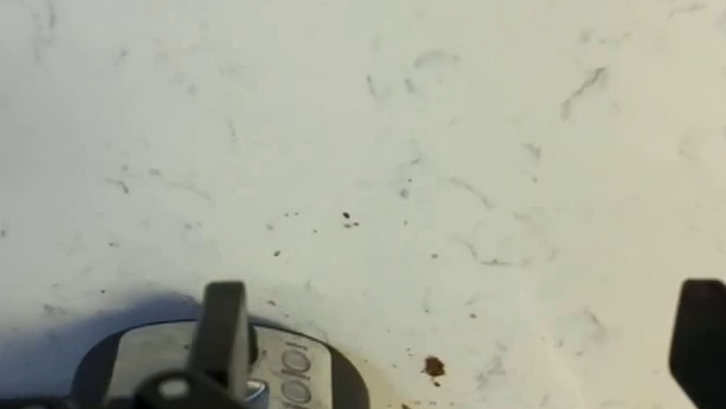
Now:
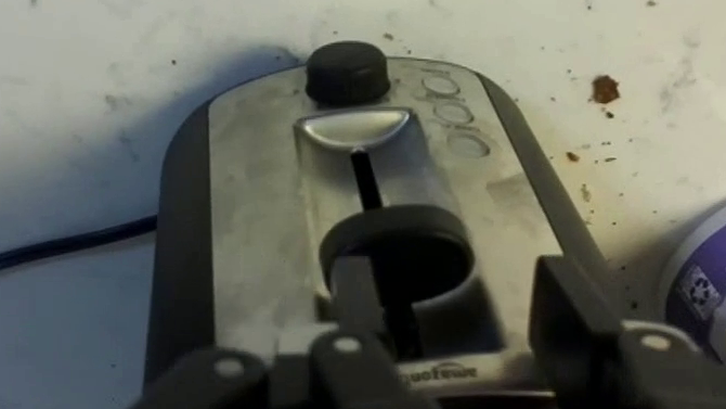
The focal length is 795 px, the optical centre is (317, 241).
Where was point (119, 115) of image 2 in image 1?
[53, 319]
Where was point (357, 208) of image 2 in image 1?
out of view
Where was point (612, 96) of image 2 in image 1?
[439, 372]
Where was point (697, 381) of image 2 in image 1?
on the gripper
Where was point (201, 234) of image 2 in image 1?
out of view
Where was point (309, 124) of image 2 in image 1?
hidden
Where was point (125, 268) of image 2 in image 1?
out of view
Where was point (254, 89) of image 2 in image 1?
[157, 333]
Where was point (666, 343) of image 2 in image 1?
on the gripper
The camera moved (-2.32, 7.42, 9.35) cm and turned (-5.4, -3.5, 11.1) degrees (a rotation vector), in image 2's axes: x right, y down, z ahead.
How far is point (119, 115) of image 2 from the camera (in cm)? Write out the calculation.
Match in image 1: (53, 319)
Lens distortion: small
Without the rotation = (53, 319) rotated by (5.4, 3.5, -11.1) degrees = (120, 287)
Disparity in y = 287 − 115 = 172 px
Pixels from centre = 287 − 241 = 46 px
Depth = (focal length × move down − pixels from centre × move ahead) / disparity = (795 × 7.42 − 46 × 9.35) / 172 = (5898.9 − 430.1) / 172 = 5468.8 / 172 = 31.8 cm
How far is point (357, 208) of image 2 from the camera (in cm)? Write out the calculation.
Match in image 1: out of view, so can't triangulate
Depth ≈ 23.4 cm
